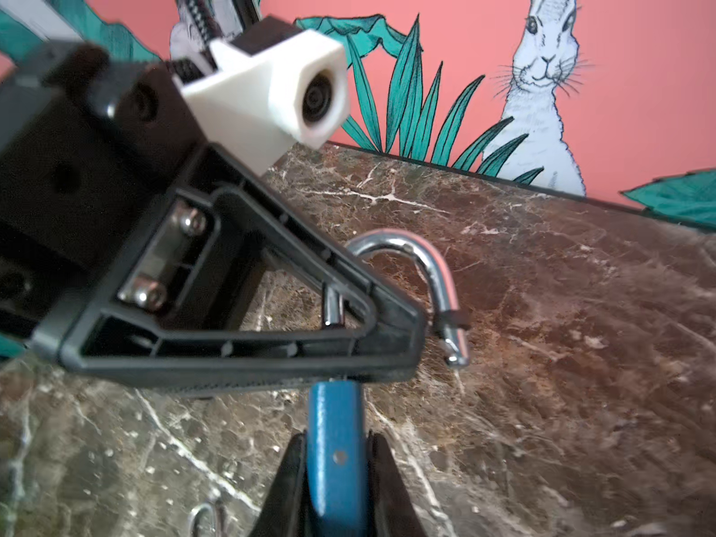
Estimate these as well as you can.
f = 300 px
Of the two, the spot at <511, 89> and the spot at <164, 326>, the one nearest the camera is the spot at <164, 326>.
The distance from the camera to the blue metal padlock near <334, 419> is 2.7 in.
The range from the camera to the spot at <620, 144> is 14.7 in.
